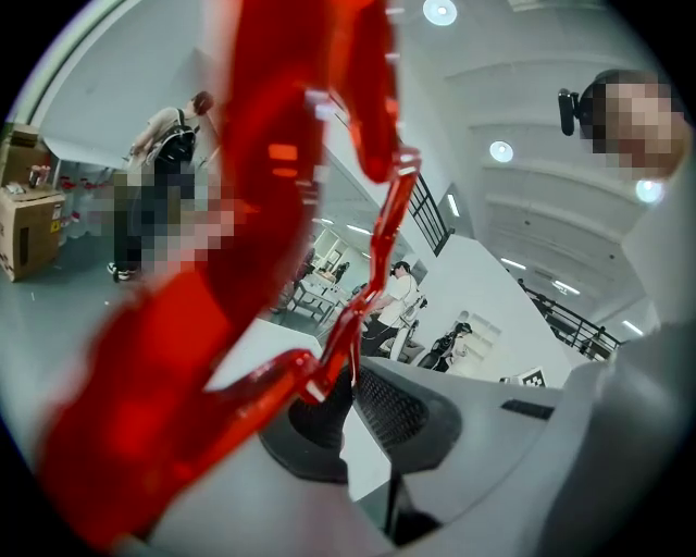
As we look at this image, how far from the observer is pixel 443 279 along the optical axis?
394.1 cm

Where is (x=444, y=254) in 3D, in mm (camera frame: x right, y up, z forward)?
(2628, 668, 4223)

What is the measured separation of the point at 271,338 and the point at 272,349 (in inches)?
2.52

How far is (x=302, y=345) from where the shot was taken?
71.1 centimetres

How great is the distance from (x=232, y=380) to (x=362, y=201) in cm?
373.3

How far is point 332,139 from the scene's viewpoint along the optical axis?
6.145 ft

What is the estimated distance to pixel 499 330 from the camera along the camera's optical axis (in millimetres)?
2535

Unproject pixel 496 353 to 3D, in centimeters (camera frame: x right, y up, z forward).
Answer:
(285.1, -147.2, 241.8)

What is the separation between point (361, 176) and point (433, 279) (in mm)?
3201

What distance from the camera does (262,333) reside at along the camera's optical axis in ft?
1.96

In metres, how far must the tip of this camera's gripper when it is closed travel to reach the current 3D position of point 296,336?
0.73

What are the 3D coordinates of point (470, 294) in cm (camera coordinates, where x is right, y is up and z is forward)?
(273.1, -37.6, 325.7)

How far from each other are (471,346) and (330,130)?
452.7cm

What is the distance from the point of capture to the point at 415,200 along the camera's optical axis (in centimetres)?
333.9

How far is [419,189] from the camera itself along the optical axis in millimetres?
3259

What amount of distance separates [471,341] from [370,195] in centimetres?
345.9

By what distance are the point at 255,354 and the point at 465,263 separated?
178.51 inches

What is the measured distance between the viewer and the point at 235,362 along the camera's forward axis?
390 mm

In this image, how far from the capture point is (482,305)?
2.97 metres
